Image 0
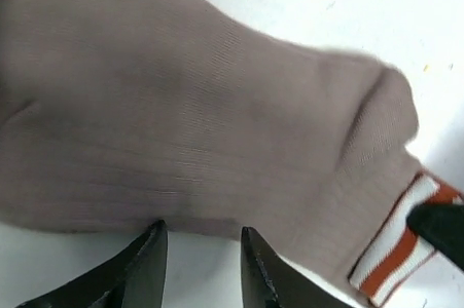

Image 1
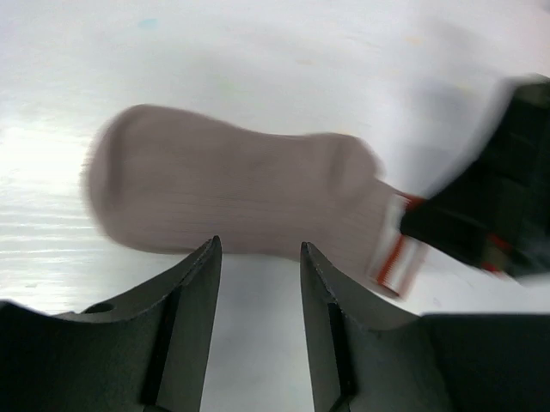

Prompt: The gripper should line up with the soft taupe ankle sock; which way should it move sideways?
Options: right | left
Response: left

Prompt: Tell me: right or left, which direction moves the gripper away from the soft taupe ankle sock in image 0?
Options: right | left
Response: right

